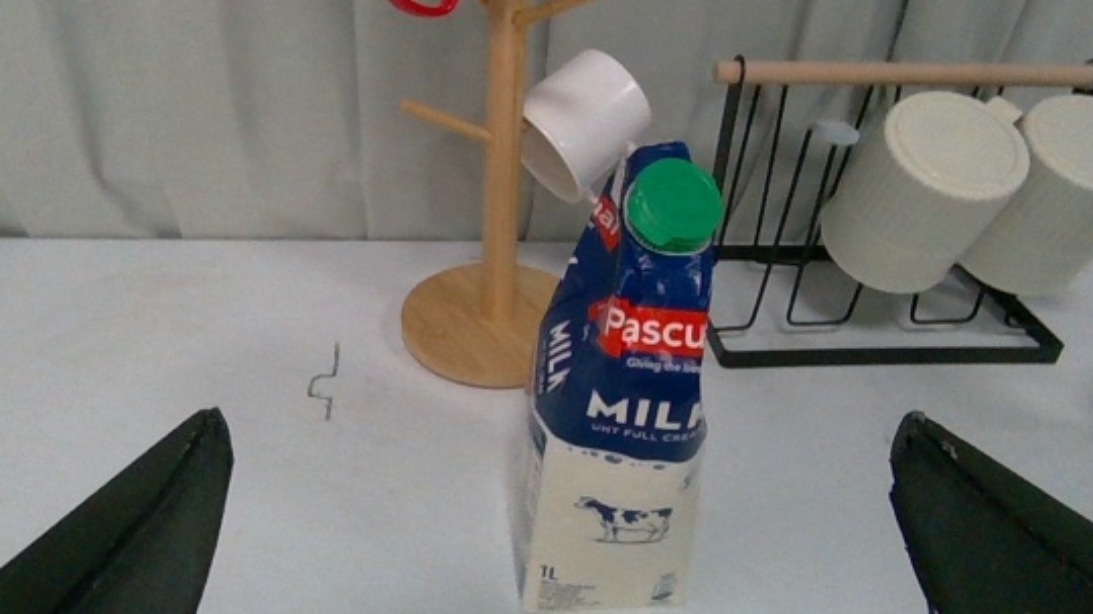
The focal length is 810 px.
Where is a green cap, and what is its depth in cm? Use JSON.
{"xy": [672, 203], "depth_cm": 26.5}
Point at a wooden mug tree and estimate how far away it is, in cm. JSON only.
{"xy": [469, 321], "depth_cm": 52.3}
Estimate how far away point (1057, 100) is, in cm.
45.3
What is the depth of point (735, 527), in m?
0.398
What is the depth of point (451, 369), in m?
0.486
